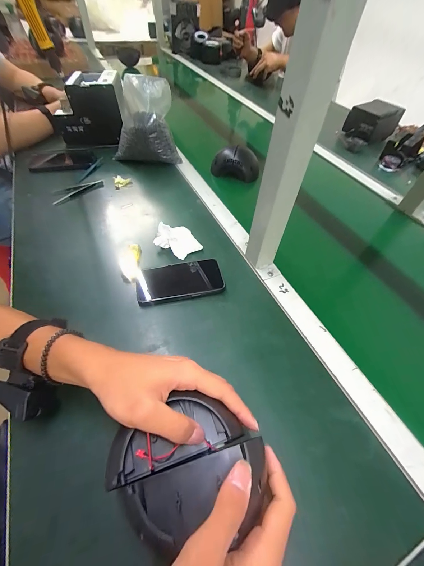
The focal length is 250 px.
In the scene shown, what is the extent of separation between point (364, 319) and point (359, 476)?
0.249m

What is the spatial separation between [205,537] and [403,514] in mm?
239

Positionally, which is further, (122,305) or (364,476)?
(122,305)

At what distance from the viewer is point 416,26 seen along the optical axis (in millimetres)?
1088

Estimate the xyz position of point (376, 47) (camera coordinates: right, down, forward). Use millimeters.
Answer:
(787, -1130, 1176)

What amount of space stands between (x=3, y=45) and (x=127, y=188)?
156.5cm

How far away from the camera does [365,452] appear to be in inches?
11.53

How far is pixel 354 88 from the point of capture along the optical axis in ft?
4.414

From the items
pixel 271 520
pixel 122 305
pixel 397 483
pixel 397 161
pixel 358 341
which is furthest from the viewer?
pixel 397 161

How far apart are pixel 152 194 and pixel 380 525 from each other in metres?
0.667

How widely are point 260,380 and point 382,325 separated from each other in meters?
0.252

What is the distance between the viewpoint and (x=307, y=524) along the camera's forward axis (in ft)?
0.852

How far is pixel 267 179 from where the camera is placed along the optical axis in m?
0.338

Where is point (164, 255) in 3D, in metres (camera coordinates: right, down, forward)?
(-0.093, -0.053, 0.476)

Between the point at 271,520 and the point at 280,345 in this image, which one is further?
the point at 280,345

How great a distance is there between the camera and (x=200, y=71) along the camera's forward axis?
1.377 metres

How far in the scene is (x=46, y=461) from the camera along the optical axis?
27.2cm

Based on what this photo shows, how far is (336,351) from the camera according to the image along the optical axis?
366mm

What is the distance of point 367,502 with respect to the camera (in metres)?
0.269

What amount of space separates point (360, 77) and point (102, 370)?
1.840m

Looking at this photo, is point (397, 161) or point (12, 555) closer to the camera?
point (12, 555)

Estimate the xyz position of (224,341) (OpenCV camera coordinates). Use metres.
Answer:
(0.019, 0.090, 0.374)

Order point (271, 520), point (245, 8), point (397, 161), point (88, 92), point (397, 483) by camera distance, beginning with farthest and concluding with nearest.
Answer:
point (245, 8) → point (397, 161) → point (88, 92) → point (397, 483) → point (271, 520)
